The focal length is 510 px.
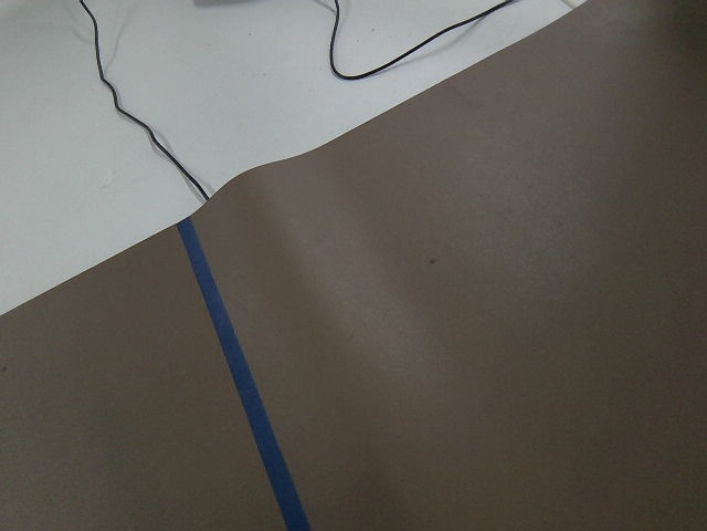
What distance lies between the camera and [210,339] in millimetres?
289

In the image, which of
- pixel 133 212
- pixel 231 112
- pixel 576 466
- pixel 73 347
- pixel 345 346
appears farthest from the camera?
pixel 231 112

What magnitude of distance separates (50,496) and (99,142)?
16.07 inches

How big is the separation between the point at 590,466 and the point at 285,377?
5.82 inches

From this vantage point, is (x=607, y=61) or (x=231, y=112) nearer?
(x=607, y=61)

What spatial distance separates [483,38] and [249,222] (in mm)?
339

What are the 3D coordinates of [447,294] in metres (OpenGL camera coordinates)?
(0.050, -0.014, -0.272)

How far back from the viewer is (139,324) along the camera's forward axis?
0.304 meters

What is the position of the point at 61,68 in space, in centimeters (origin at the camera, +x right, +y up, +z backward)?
(-37.0, 25.3, -64.7)

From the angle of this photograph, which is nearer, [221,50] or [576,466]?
[576,466]

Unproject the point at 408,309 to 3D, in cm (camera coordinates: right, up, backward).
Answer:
(2.9, -2.2, -27.2)

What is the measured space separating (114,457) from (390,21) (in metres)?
0.494

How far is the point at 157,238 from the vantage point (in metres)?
0.334

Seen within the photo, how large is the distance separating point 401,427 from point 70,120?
551 millimetres

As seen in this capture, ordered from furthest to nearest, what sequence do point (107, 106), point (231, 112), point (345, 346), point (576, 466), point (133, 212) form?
point (107, 106)
point (231, 112)
point (133, 212)
point (345, 346)
point (576, 466)

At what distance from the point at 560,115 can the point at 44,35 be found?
0.703 meters

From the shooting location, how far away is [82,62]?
64.4 cm

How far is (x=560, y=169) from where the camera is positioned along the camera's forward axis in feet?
0.967

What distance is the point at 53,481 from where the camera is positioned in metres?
0.268

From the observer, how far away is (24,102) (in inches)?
24.70

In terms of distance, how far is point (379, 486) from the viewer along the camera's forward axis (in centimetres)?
23.3

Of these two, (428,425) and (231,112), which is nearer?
(428,425)

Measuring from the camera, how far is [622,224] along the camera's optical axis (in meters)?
0.270
